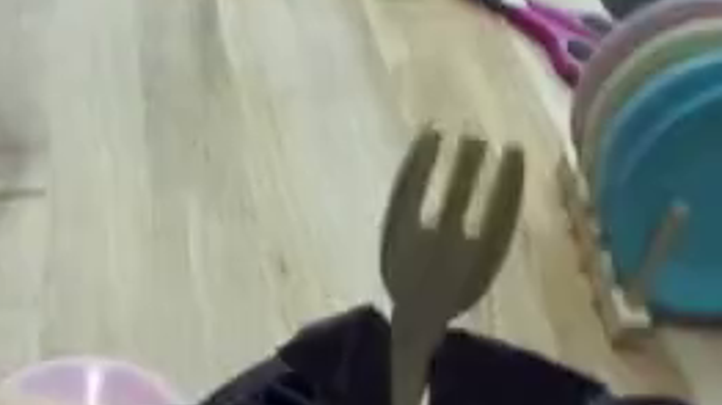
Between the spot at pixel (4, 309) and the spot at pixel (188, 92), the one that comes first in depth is the spot at pixel (4, 309).
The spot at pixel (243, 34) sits 0.58 meters from the camera.
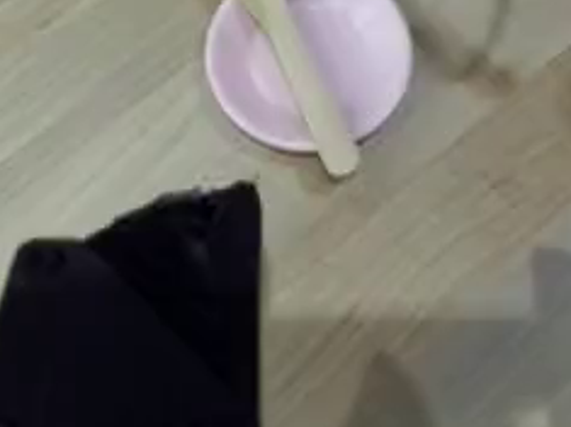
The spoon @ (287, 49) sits 0.33 meters from the camera.
